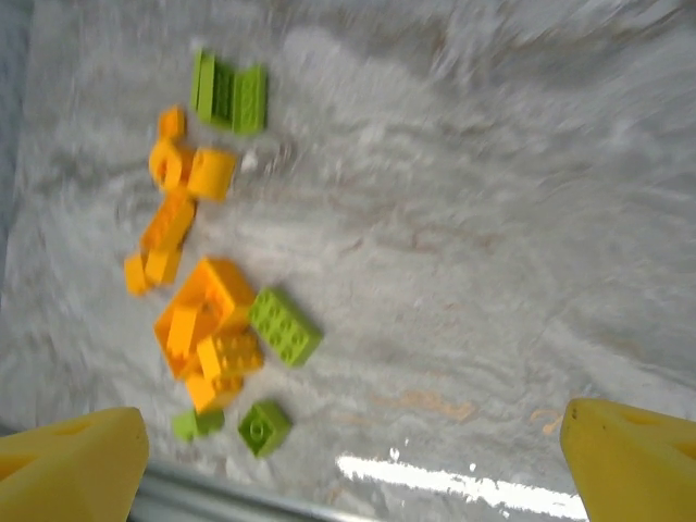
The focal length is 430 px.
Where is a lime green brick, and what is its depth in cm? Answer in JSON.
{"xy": [191, 424], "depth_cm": 36.2}
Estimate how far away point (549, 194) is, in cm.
26.5
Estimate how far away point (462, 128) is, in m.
0.30
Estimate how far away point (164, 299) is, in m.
0.45
